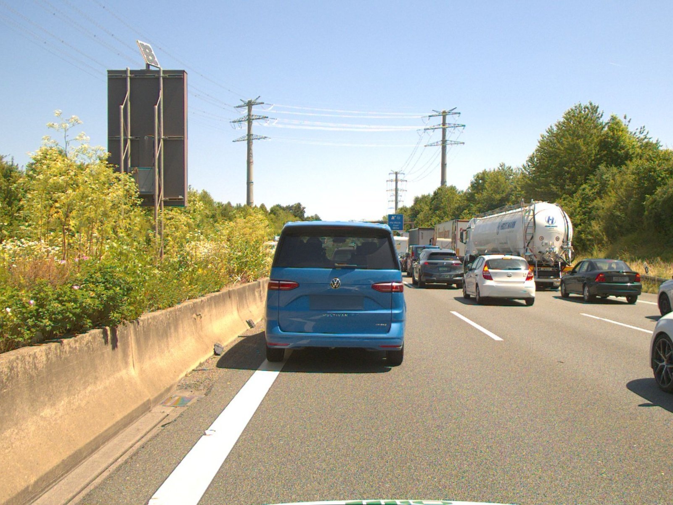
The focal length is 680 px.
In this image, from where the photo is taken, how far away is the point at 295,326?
854 cm

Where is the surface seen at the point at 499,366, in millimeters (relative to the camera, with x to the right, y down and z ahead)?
(2227, 1485, 9203)

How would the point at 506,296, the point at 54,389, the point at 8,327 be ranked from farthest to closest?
the point at 506,296, the point at 54,389, the point at 8,327

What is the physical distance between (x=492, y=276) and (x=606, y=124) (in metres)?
50.4

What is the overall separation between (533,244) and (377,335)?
22.7 meters

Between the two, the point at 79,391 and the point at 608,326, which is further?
the point at 608,326

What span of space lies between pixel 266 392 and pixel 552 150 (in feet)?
226

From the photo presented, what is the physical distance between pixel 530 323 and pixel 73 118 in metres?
11.5

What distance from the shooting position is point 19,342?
4.87m

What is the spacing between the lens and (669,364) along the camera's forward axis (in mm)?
7711

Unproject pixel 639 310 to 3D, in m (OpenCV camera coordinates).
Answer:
(8.51, 1.54, 18.76)

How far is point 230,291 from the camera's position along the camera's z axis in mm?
12028

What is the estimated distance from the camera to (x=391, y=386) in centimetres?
786

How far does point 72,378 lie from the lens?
535 cm

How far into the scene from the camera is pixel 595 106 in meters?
65.2

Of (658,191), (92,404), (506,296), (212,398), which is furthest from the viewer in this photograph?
(658,191)

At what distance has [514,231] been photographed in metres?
31.0

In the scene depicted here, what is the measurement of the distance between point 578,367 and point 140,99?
7.72 meters

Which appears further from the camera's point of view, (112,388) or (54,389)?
(112,388)

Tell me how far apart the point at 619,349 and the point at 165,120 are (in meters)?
8.16

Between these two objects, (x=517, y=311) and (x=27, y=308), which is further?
(x=517, y=311)

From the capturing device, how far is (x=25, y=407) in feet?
14.9

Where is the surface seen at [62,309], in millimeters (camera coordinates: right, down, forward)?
(-2051, 406, 5170)
